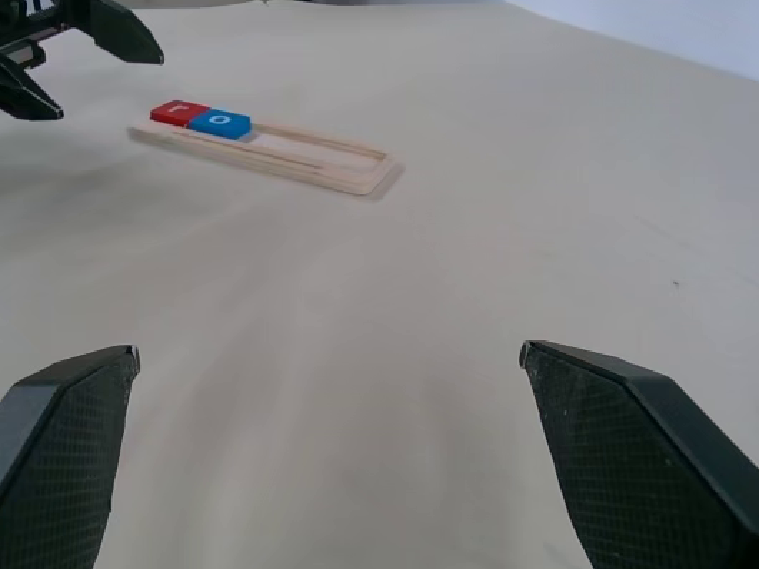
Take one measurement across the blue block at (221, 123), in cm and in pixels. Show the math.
Physical size ≈ 3.7 cm
Opposite edges: (196, 117), (250, 130)
Size in pixels = sqrt((250 - 196)^2 + (130 - 117)^2) = 56 px
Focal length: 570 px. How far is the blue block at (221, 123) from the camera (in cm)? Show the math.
Distance = focal length * physical size / size in pixels = 570 * 3.7 / 56 = 37.7 cm
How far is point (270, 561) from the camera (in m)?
0.145
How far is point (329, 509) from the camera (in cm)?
15.7
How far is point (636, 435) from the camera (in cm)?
7.0
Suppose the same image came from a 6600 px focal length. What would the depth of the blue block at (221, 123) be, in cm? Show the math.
Distance = focal length * physical size / size in pixels = 6600 * 3.7 / 56 = 436.1 cm
